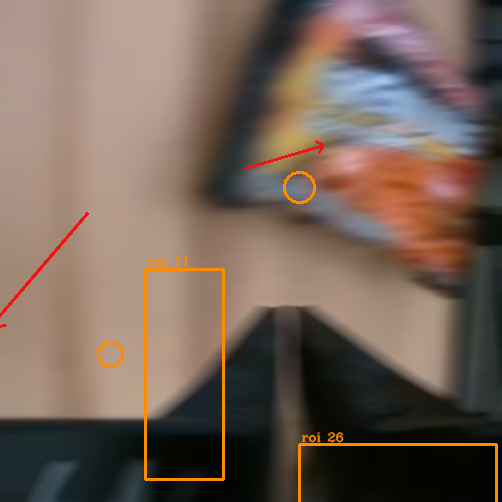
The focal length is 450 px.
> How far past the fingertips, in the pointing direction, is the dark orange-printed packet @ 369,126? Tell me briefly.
Roughly 9.4 cm.
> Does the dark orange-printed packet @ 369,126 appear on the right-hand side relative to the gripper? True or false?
True.
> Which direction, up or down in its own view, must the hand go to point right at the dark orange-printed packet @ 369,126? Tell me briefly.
Up, in its own frame.
